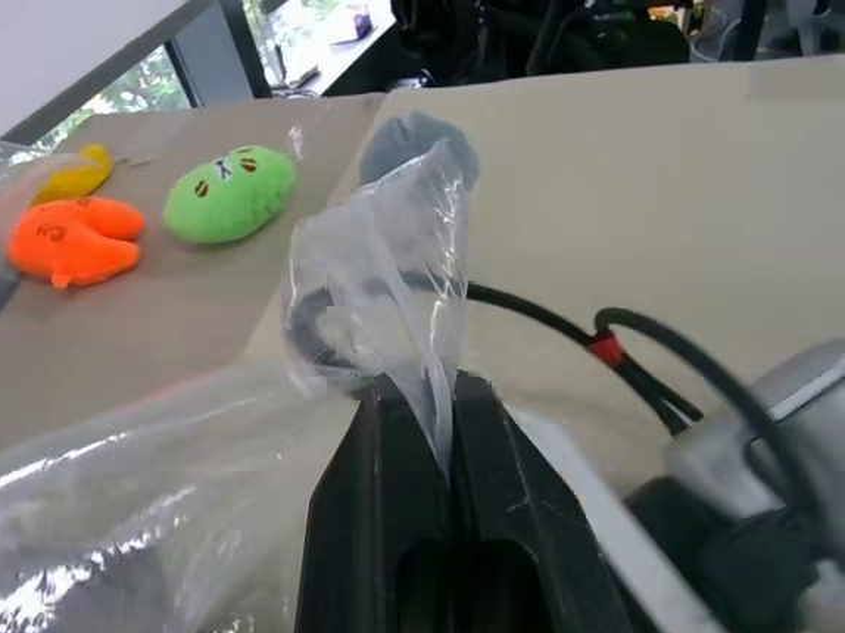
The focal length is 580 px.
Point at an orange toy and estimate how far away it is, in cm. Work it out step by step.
Location: (68, 243)
Endpoints: (7, 251), (137, 234)
Size in the image = √((137 − 7)² + (251 − 234)²) = 131 px
Actual size ≈ 9.2 cm
Distance = focal length × actual size ÷ size in the image = 580 × 9.2 ÷ 131 = 40.7 cm
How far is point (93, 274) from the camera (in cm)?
41.1
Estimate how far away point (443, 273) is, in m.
0.105
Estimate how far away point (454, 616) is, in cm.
6.6
